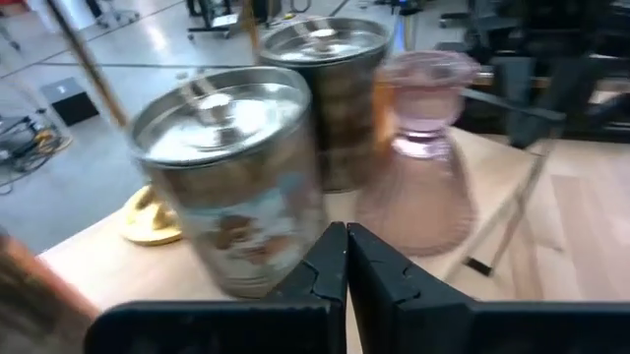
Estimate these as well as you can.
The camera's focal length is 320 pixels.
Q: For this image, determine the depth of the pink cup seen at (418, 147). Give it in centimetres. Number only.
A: 15.8
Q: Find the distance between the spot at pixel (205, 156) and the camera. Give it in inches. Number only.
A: 4.4
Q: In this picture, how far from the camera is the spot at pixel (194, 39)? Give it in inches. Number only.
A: 145.7
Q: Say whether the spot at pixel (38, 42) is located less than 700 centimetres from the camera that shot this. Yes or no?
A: Yes.
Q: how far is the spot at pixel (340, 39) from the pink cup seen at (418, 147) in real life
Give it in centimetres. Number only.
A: 8.0
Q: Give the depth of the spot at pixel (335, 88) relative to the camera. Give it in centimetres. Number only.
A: 16.8
